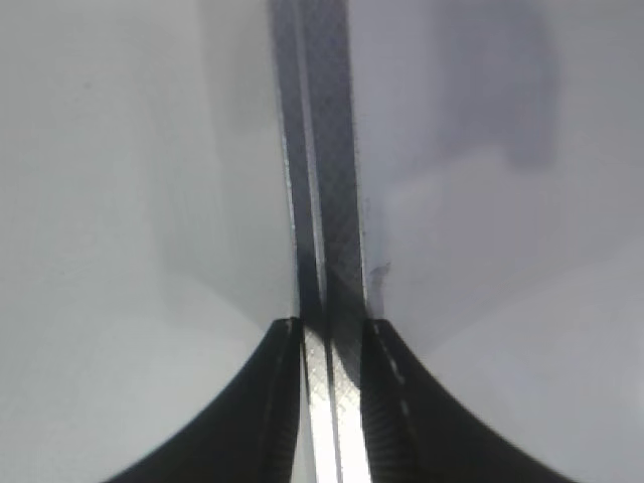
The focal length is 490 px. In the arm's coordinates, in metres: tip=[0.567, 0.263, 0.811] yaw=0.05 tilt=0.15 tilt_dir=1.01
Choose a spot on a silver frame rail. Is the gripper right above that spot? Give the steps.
Silver frame rail: pixel (317, 201)
Going straight down, the gripper lands at: (327, 334)
Gap right in the image ≈ -0.002 m
Gap up in the image ≈ 0.035 m
Image right, in the arm's axes = (cos(yaw), sin(yaw)) = (cos(0.05), sin(0.05)) = (0.999, 0.050)
Image up, in the arm's axes = (-sin(yaw), cos(yaw)) = (-0.050, 0.999)
Move = gap right × image right + gap up × image up = -0.002 × (0.999, 0.050) + 0.035 × (-0.050, 0.999) = (-0.004, 0.035) m
Goal = tip + move = (0.567, 0.263) + (-0.004, 0.035) = (0.563, 0.298) m
Length of the move = √((-0.004)² + 0.035²) = 0.035 m
Lined up (within 0.02 m)? 0.035 ≥ 0.02, so no
